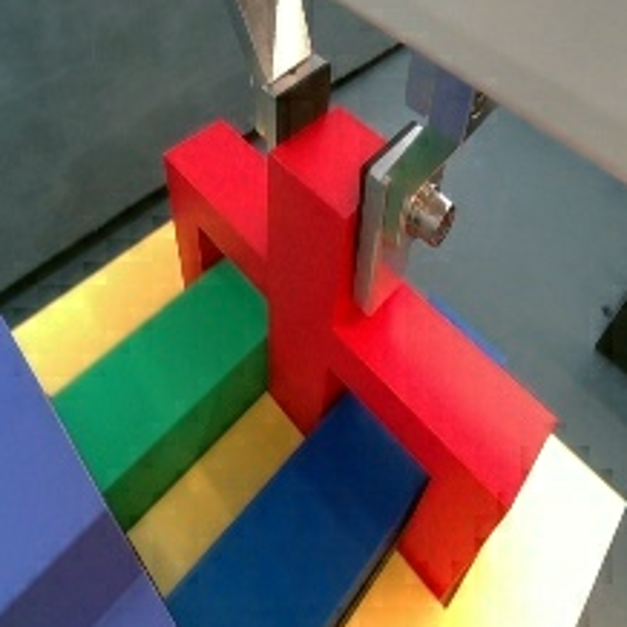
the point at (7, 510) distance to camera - 0.09 metres
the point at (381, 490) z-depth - 0.15 metres
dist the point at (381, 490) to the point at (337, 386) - 0.03 metres
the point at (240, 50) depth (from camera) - 0.37 metres
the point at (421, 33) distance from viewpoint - 0.07 metres
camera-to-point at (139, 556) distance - 0.16 metres
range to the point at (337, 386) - 0.17 metres
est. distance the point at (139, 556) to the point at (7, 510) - 0.08 metres
